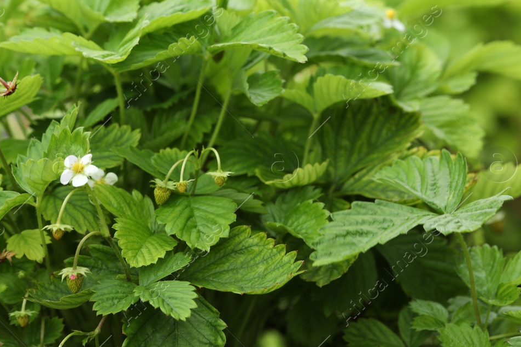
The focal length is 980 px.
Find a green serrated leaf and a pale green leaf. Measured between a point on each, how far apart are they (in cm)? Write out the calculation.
Green serrated leaf: pixel (244, 264), depth ≈ 33.2 cm
Pale green leaf: pixel (363, 229), depth ≈ 32.8 cm
Difference in the image plane ≈ 4.2 cm
Depth difference = 33.2 - 32.8 = 0.4 cm
Distance = sqrt(difference in the image plane^2 + depth difference^2) = sqrt(4.2^2 + 0.4^2) = 4.2 cm
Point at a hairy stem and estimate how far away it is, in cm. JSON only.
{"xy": [470, 278], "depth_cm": 33.8}
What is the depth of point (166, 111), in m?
0.394
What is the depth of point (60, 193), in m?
0.352
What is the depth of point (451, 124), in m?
0.403
